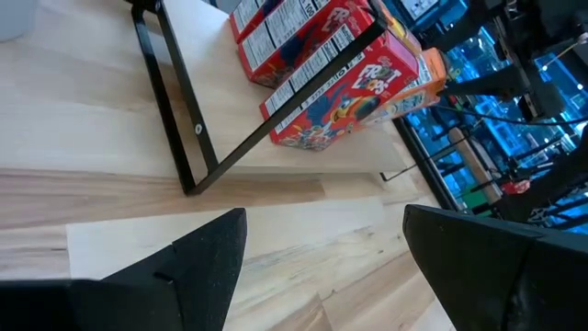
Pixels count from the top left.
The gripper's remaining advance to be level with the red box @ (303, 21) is 156 mm.
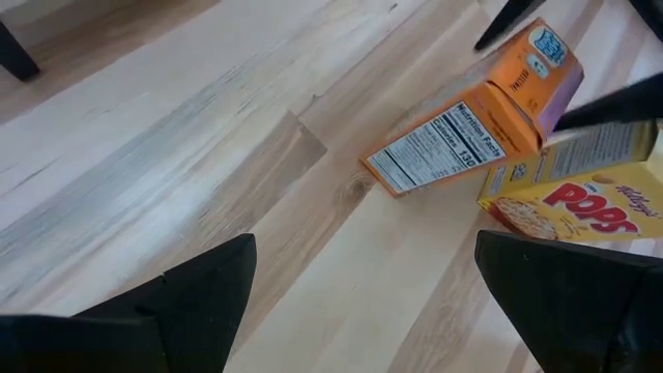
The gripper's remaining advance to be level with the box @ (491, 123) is 70 mm.
